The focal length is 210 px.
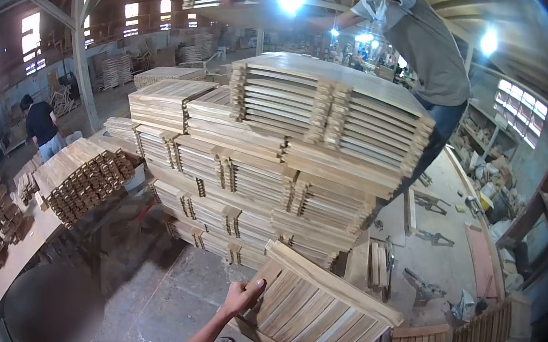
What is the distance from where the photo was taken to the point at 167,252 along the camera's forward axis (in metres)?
1.640

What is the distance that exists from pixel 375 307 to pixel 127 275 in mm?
1838

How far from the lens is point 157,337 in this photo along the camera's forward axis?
97.4cm

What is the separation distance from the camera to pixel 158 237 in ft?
5.702

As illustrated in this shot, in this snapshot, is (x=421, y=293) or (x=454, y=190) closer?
(x=421, y=293)

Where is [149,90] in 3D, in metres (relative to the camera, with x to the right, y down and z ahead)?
(-0.665, -0.444, 0.928)

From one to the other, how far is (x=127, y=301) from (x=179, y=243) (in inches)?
29.70

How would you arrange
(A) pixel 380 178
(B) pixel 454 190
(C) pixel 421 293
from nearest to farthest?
(A) pixel 380 178, (C) pixel 421 293, (B) pixel 454 190

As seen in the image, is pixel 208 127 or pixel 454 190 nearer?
pixel 208 127

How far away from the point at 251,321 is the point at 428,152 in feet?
2.973

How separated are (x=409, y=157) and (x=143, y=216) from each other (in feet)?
7.026

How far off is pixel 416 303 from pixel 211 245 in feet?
4.619

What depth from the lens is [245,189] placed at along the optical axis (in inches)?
36.99

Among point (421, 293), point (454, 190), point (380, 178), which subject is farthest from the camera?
point (454, 190)

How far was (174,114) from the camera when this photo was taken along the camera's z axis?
33.60 inches

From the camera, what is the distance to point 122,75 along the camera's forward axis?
18.832 ft

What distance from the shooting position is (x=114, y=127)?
47.54 inches

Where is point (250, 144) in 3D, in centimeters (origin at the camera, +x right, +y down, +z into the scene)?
(-8.9, -10.2, 80.3)

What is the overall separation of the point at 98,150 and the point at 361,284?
1.524 meters

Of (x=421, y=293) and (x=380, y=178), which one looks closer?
(x=380, y=178)

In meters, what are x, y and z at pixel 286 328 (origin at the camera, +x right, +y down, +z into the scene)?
(0.040, 0.418, 0.444)

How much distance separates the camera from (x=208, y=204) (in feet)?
3.711

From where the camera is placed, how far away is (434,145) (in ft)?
2.322
